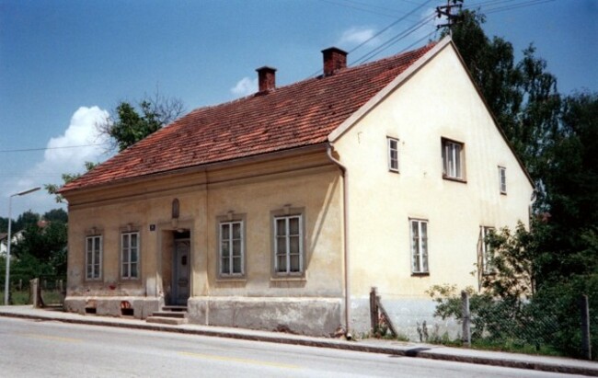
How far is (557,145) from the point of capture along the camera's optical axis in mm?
32594

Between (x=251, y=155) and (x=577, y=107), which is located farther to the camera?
(x=577, y=107)

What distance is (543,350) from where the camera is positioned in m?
13.6

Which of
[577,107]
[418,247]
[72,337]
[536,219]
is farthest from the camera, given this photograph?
[577,107]

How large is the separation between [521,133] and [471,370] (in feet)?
84.3

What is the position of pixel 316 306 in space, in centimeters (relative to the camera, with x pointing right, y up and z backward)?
(45, -295, -1664)

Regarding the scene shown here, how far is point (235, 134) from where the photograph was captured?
69.4 feet

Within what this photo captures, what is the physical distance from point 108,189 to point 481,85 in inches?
823

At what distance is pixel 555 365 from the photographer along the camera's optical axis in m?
11.7

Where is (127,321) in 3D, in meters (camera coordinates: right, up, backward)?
(-5.38, -4.15, -20.84)

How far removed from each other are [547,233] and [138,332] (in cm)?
1194

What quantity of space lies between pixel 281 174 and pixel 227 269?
3.40 metres

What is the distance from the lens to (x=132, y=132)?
35.5 meters

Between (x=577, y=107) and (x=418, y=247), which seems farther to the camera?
(x=577, y=107)

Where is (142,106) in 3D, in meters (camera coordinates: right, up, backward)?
(-8.54, 4.51, -36.22)

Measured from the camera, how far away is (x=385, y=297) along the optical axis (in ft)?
57.2

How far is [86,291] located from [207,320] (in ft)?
23.5

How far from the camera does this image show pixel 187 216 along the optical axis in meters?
20.5

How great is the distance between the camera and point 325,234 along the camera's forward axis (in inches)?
664

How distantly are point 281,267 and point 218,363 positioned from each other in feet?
22.4

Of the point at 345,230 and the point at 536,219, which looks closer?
the point at 345,230

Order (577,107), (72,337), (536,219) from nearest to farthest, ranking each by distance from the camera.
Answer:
(72,337) → (536,219) → (577,107)

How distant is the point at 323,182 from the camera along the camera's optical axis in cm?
1697
